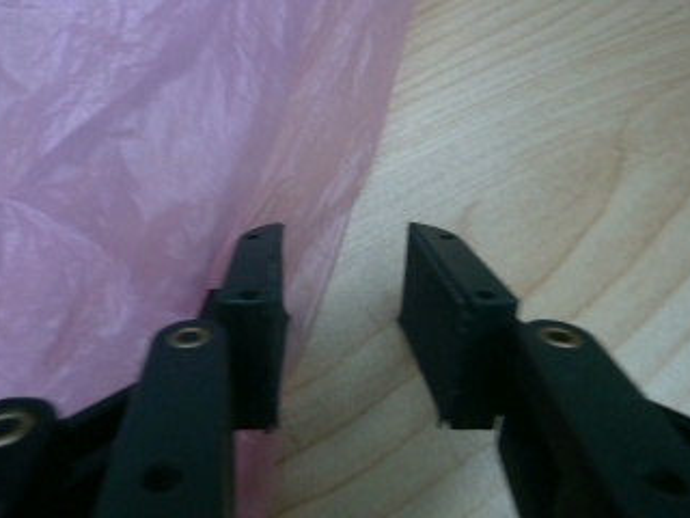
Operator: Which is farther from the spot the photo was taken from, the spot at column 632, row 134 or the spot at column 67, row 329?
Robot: the spot at column 632, row 134
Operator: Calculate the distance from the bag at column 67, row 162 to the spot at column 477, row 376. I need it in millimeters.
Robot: 102 millimeters
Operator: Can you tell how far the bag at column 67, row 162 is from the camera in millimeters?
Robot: 107 millimeters
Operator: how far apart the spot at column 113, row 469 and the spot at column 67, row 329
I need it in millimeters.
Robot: 54 millimeters
